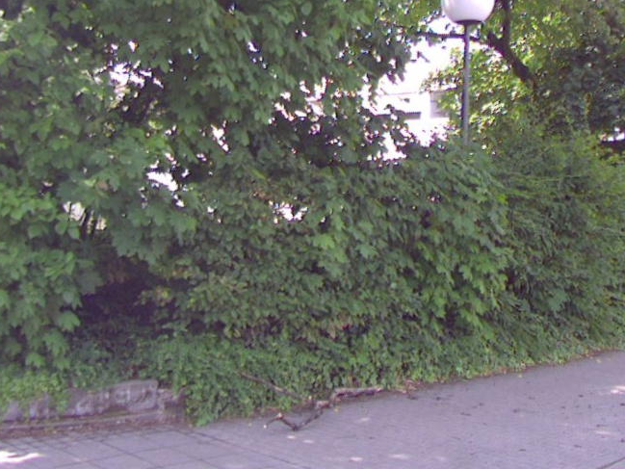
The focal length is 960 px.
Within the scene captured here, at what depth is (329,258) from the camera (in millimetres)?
7380

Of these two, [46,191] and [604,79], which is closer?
[46,191]

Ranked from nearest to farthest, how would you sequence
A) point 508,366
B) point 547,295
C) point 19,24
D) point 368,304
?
1. point 19,24
2. point 368,304
3. point 508,366
4. point 547,295

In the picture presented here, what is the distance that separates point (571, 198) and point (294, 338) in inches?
170

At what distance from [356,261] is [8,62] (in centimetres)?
329

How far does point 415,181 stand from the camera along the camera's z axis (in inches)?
326

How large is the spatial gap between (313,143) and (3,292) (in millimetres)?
2927

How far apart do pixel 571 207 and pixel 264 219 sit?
184 inches

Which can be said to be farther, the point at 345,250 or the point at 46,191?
the point at 345,250

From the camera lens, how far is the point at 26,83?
630 cm

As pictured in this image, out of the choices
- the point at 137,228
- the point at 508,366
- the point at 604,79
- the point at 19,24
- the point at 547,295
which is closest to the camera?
the point at 19,24

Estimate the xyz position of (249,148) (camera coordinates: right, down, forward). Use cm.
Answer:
(-48, -62, 716)

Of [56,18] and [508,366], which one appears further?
[508,366]

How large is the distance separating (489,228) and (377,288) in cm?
153

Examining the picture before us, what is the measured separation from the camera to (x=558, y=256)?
10.5 meters

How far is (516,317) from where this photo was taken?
10086 mm

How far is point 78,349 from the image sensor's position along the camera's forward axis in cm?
653

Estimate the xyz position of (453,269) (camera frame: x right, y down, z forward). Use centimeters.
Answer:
(126, 31, 910)

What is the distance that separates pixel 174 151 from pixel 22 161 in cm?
110

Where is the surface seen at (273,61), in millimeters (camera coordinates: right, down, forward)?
(-301, -1242, 7139)

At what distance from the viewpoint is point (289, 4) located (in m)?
6.91

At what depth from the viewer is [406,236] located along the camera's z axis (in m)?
8.50

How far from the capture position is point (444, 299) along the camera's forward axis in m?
8.70
